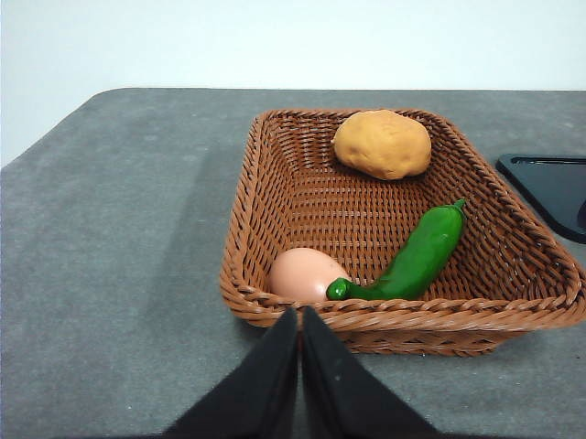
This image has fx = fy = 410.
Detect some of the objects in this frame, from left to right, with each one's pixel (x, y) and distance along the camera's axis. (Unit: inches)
1. pink egg-shaped object: [302, 274], 9.6 in
2. brown wicker basket: [507, 276], 10.2 in

